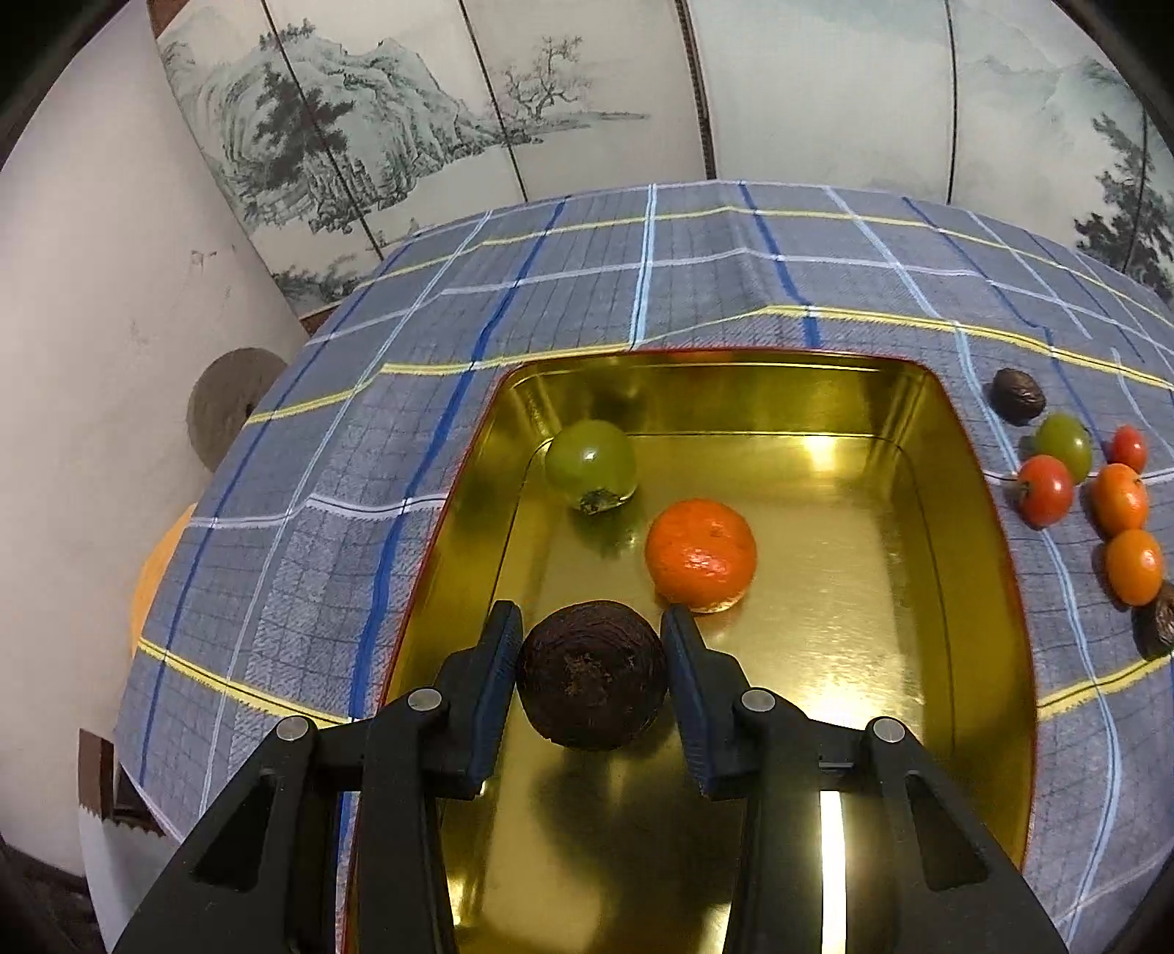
Which object, the orange fruit at (698, 548) or the green fruit at (588, 455), has more distance to the camera? the green fruit
Which object, the gold metal tray at (882, 601) or the dark brown fruit at (593, 674), has more distance to the camera? the gold metal tray
Can the hand, opened 50 millimeters, get around the green fruit at (588, 455)? yes
